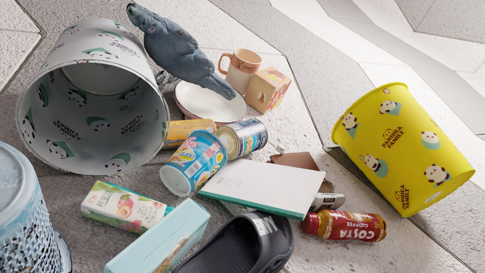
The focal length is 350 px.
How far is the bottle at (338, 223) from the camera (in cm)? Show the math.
Opposite edges: (300, 222), (386, 229)
Real size ≈ 17.1 cm
Size in the image = √((386 − 300)² + (229 − 222)²) = 86 px
Distance = focal length × real size ÷ size in the image = 350 × 17.1 ÷ 86 = 69.6 cm
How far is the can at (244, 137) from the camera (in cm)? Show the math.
Opposite edges: (223, 144), (265, 127)
Real size ≈ 10.1 cm
Size in the image = √((265 − 223)² + (144 − 127)²) = 45 px
Distance = focal length × real size ÷ size in the image = 350 × 10.1 ÷ 45 = 78.6 cm
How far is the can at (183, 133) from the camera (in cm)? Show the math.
Opposite edges: (167, 133), (216, 129)
Real size ≈ 10.5 cm
Size in the image = √((216 − 167)² + (133 − 129)²) = 49 px
Distance = focal length × real size ÷ size in the image = 350 × 10.5 ÷ 49 = 75.0 cm
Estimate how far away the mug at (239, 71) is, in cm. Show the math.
Opposite edges: (254, 52), (234, 89)
Real size ≈ 12.0 cm
Size in the image = √((254 − 234)² + (89 − 52)²) = 42 px
Distance = focal length × real size ÷ size in the image = 350 × 12.0 ÷ 42 = 100.0 cm
